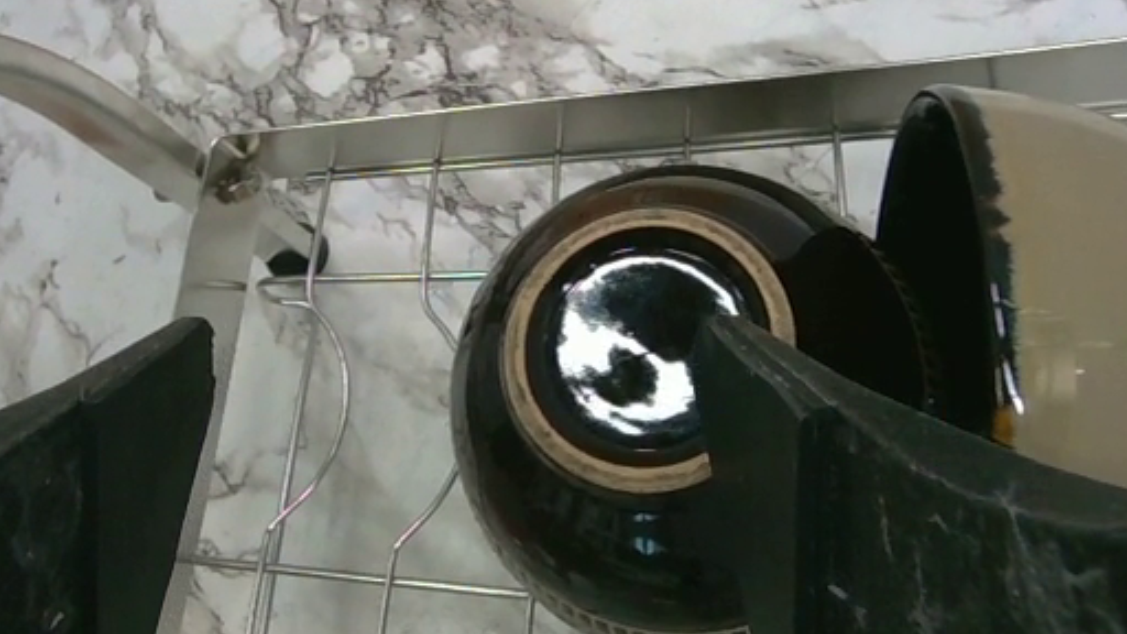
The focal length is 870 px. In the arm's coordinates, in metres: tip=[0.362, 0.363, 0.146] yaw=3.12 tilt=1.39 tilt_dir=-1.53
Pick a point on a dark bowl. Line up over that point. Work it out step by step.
Dark bowl: at (580, 441)
Spot straight below the gripper: (506, 381)
Offset right in the image ≈ 0.014 m
Offset up in the image ≈ -0.013 m
Image right, in the arm's axes = (cos(yaw), sin(yaw)) = (cos(3.12), sin(3.12)) = (-1.000, 0.022)
Image up, in the arm's axes = (-sin(yaw), cos(yaw)) = (-0.022, -1.000)
Move = offset right · image right + offset up · image up = 0.014 · (-1.000, 0.022) + (-0.013) · (-0.022, -1.000) = (-0.014, 0.013) m
Target = tip + move = (0.362, 0.363) + (-0.014, 0.013) = (0.348, 0.376) m
Distance to move = √((-0.014)² + 0.013²) = 0.019 m
Lined up before moving (within 0.02 m)? 0.019 < 0.02, so yes
